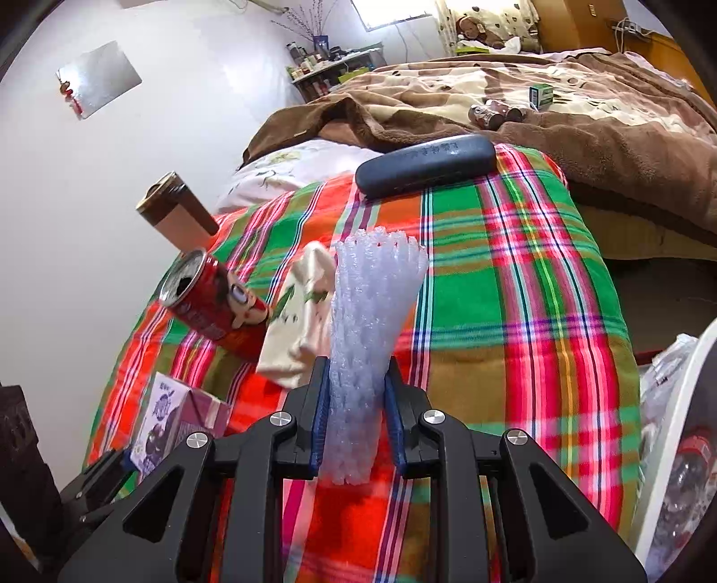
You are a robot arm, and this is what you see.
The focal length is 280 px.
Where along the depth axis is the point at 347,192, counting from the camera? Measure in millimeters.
approx. 302 mm
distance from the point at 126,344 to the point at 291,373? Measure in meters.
approx. 0.375 m
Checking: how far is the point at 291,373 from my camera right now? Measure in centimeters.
approx. 16.2 cm
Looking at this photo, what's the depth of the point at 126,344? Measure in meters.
approx. 0.336 m
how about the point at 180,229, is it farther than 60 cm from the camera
no
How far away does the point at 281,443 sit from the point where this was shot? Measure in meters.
approx. 0.070 m
